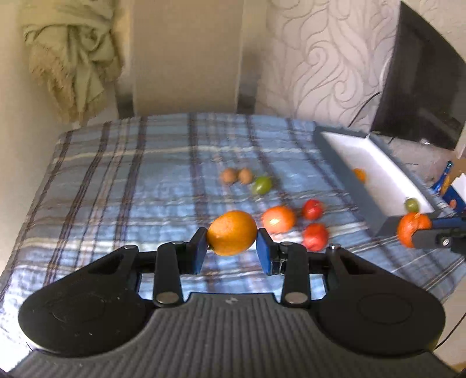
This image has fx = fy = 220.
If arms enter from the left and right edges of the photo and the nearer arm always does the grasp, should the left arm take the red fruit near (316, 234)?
no
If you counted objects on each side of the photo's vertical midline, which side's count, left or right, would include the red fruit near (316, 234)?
right
